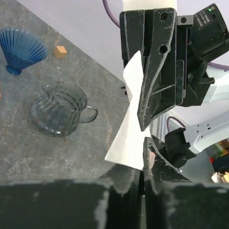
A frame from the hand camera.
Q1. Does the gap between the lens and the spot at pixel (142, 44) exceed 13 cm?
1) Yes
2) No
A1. 1)

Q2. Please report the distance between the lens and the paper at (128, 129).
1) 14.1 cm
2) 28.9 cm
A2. 1)

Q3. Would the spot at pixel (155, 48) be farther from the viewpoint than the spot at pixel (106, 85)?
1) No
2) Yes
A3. 1)

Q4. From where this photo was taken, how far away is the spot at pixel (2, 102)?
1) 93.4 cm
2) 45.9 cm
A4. 2)

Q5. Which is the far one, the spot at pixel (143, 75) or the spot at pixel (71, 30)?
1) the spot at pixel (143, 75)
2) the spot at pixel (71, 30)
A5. 2)

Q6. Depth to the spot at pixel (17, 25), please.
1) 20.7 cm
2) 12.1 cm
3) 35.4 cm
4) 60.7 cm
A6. 4)

